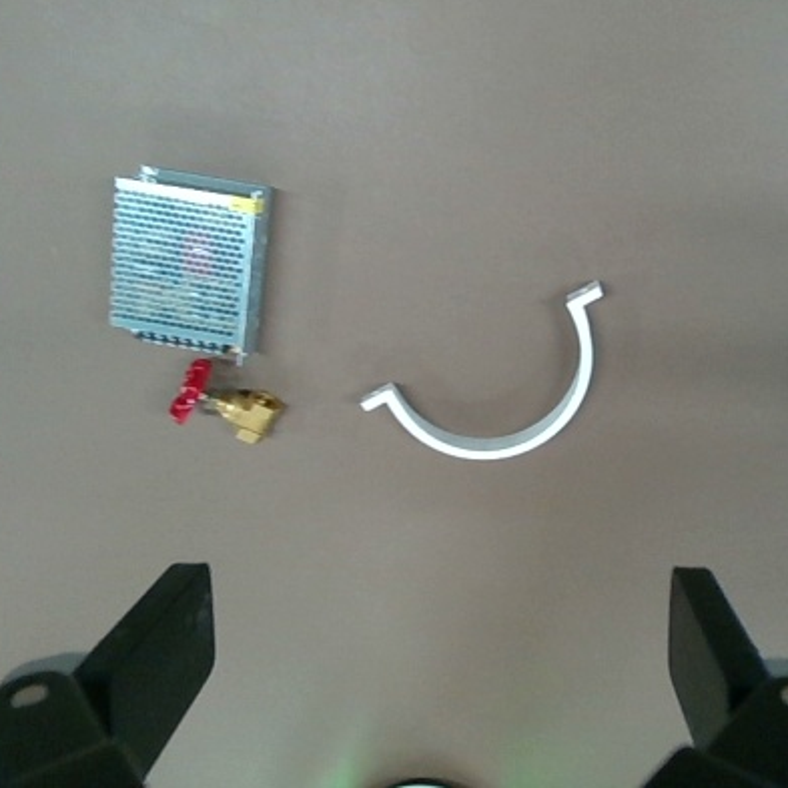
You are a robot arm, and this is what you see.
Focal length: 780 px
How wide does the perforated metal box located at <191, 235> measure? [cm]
11 centimeters
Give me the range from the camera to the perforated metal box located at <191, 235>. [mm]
549 millimeters
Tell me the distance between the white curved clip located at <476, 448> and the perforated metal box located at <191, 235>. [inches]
10 inches
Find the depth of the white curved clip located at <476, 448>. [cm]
60 centimeters
